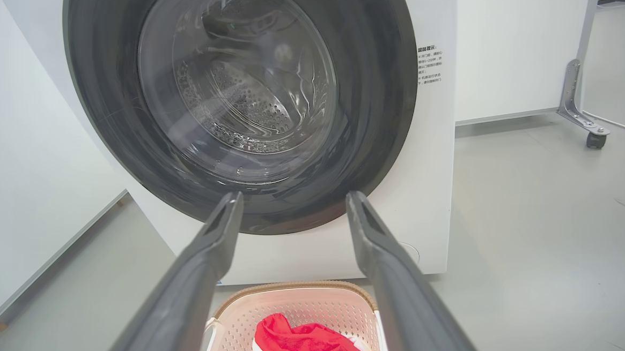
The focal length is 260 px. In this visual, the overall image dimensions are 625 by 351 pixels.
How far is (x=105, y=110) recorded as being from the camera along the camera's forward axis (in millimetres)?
411

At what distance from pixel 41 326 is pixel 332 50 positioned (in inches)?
44.65

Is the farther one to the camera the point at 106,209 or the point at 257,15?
the point at 106,209

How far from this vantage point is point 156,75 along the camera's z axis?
1.378 feet

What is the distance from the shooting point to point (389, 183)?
1.522 feet

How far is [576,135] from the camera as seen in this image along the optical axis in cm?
92.7

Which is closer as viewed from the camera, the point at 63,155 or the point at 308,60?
the point at 308,60

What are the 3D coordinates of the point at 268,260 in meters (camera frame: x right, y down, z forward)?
(-0.098, 0.190, 0.576)

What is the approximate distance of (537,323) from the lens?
17.60 inches

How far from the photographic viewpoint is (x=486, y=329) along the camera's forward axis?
0.46 metres

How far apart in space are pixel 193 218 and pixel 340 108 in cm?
36.9

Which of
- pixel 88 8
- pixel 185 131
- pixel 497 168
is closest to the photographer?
pixel 88 8

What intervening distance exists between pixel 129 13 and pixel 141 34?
0.03m

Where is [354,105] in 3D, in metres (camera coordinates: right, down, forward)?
(0.060, -0.100, 0.392)

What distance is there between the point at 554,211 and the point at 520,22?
60.7 cm

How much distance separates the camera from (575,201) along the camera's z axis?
0.67 meters

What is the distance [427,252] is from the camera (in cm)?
53.6

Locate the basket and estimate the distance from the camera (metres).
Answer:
(304, 301), 0.471 metres
